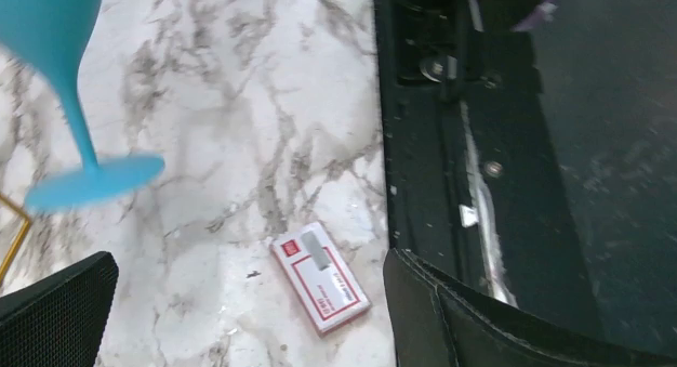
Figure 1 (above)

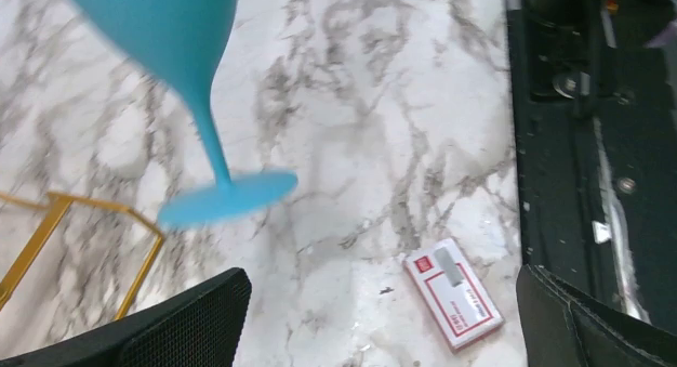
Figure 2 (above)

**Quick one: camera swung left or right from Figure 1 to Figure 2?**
Left

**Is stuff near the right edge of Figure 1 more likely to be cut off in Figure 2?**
Yes

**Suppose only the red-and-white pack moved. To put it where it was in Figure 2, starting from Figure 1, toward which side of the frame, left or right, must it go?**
Right

